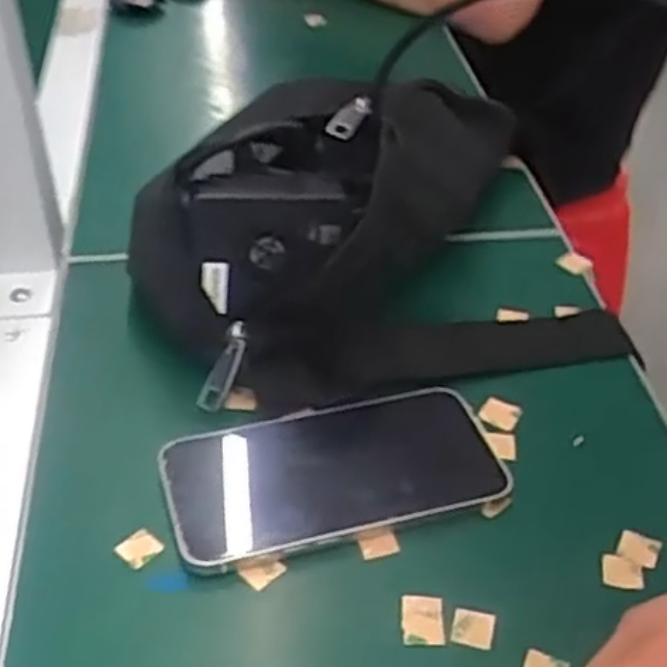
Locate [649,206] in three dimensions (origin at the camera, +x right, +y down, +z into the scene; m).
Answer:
(0.544, -0.218, 1.610)

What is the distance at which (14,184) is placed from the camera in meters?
0.489

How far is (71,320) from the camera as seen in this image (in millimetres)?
539

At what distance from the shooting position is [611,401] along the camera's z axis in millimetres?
451

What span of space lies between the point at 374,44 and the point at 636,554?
0.608 m

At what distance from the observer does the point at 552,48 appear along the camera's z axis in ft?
3.069

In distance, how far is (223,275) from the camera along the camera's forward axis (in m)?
0.439

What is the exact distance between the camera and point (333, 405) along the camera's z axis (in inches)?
17.38

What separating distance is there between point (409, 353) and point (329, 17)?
0.489 metres

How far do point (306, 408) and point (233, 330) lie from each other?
51mm

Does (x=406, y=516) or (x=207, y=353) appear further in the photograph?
(x=207, y=353)

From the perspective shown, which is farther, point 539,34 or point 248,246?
point 539,34

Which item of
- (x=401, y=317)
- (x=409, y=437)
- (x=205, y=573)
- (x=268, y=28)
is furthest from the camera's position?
(x=268, y=28)

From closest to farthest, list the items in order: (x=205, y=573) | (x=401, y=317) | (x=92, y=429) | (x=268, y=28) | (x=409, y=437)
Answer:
(x=205, y=573) → (x=409, y=437) → (x=401, y=317) → (x=92, y=429) → (x=268, y=28)

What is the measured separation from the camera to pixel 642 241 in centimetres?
164.6

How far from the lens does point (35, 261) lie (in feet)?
1.698

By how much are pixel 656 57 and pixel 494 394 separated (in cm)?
82.2

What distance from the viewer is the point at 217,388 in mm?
439

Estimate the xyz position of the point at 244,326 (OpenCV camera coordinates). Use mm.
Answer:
(-42, -3, 436)

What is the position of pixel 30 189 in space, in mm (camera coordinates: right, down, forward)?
(-162, -77, 492)

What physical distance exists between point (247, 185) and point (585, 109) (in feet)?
2.381

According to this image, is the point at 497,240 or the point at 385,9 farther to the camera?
the point at 385,9

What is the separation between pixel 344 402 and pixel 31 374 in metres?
0.170
